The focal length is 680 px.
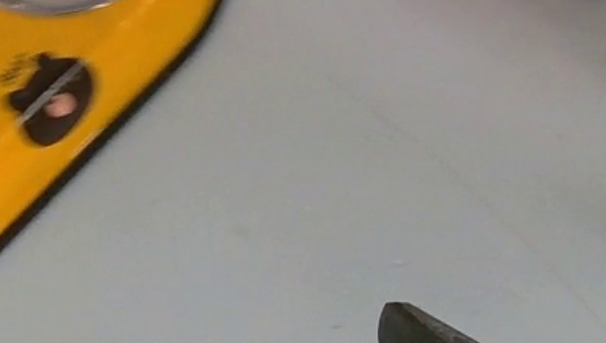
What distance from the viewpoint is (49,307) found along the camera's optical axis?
13.97 inches

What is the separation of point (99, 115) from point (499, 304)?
0.259 metres

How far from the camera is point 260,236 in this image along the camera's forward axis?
39.4 centimetres

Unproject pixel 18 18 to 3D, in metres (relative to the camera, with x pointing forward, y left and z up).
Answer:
(0.347, 0.151, 0.082)

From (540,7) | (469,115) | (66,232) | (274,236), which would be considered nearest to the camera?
(66,232)

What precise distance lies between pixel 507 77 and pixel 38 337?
328 millimetres

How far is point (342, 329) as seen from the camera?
1.286 ft

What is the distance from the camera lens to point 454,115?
1.456ft

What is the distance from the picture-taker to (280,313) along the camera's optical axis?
386 millimetres

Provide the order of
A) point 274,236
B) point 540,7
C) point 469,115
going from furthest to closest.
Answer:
1. point 540,7
2. point 469,115
3. point 274,236

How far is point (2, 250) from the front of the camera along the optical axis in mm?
356

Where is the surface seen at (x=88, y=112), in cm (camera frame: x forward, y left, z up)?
(36.8, 12.0, 3.3)

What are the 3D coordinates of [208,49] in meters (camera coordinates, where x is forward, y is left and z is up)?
(0.417, 0.059, 0.074)

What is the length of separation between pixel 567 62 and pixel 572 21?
0.029 meters

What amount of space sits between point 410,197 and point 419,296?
0.195 feet

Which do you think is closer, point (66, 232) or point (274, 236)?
point (66, 232)

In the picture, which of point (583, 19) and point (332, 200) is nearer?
point (332, 200)

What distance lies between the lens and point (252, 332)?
37.9cm

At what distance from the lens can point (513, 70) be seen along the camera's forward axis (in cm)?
46.2

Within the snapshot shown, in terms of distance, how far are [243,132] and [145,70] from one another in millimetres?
68

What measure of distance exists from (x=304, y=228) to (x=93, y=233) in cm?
12.3

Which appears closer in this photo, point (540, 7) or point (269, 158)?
point (269, 158)

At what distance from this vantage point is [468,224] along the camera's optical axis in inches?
16.83
